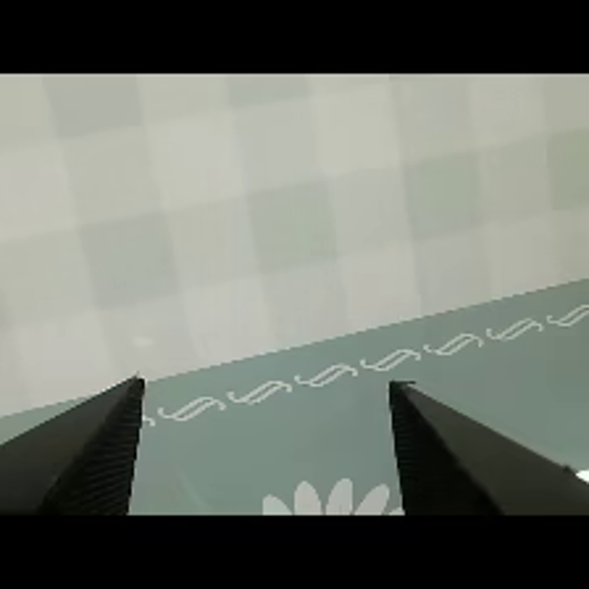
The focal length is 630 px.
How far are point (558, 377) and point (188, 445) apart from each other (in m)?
0.20

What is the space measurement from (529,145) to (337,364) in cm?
14.4

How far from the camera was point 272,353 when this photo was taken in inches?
12.01

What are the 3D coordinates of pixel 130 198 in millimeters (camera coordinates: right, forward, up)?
(-64, 280, 47)

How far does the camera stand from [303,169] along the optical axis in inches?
11.53

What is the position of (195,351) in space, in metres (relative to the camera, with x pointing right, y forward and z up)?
(-0.037, 0.298, -0.022)

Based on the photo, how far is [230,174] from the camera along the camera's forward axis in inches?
11.29

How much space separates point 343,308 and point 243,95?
11.0 cm

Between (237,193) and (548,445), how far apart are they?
21.6 cm

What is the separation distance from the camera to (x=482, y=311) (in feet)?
1.06

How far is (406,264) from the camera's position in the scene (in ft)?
1.02

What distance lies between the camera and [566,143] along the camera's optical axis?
1.037 feet

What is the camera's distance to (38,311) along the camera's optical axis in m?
0.28

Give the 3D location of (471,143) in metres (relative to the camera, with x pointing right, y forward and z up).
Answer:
(0.096, 0.306, 0.078)

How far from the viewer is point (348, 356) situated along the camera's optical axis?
313mm

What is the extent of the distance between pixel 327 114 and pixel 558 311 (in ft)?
0.53

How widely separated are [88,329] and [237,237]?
8.0 centimetres

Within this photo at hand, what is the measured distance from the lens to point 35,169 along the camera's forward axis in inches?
10.67
